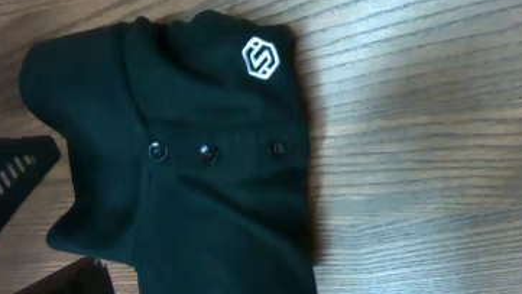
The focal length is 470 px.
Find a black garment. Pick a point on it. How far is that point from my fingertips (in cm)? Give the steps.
Where the fingertips would meet: pixel (328, 285), depth ≈ 9.5 cm
Black garment: pixel (168, 100), depth ≈ 29.9 cm
Ahead = object depth − fingertip depth = 29.9 − 9.5 = 20.4 cm
Right of the fingertips ≈ -10.3 cm
Down from the fingertips ≈ -4.2 cm
Straight-line distance = √(ahead² + right² + down²) = √(20.4² + (-10.3)² + (-4.2)²) = 23.2 cm
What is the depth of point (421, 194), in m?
0.33
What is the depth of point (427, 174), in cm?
32.2
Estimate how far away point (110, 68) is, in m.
0.29
